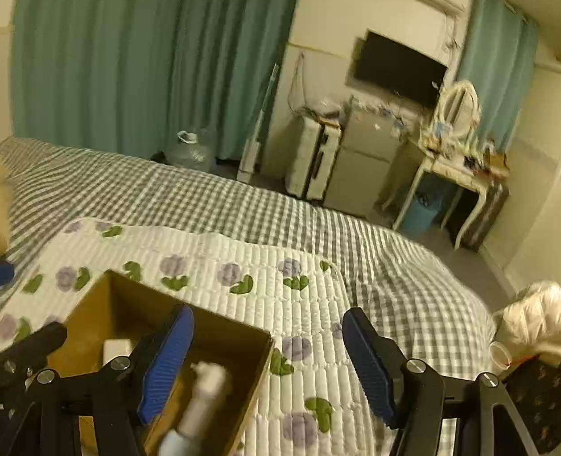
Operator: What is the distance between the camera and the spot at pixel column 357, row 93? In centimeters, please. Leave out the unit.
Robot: 199.5
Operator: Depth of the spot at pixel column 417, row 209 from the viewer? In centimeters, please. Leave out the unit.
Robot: 202.9
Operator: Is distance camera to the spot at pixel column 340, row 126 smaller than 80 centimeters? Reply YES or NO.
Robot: NO
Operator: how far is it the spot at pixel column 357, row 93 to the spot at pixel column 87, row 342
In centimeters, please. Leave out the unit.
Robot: 230.5
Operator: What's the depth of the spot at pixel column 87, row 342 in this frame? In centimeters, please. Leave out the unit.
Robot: 26.7
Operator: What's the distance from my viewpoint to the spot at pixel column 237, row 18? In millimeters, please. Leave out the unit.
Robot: 1776
